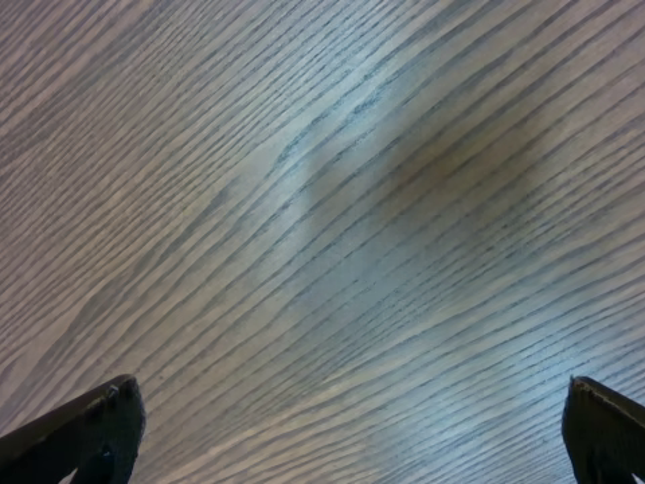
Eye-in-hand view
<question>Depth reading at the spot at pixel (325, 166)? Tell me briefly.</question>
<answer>Somewhere near 21.8 cm.</answer>
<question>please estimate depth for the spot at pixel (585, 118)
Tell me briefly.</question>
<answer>Depth: 19.0 cm.</answer>
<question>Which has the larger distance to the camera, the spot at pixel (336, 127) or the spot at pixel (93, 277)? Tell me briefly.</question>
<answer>I think the spot at pixel (93, 277).</answer>
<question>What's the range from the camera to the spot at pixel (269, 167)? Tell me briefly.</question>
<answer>Maybe 22.3 cm.</answer>
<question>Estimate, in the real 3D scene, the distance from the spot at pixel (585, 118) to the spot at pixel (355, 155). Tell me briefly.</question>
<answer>Estimated: 10.7 cm.</answer>
